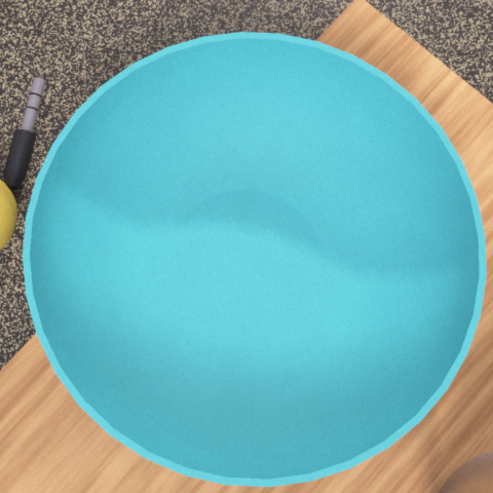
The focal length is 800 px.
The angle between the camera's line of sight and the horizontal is 78 deg.
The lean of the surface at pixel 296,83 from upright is 33 deg.
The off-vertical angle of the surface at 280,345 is 83 deg.
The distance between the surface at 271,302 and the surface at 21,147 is 145 mm.
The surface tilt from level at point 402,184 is 52 deg.
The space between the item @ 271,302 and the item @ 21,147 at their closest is 40 mm.
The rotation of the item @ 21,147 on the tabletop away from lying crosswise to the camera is 79 deg.
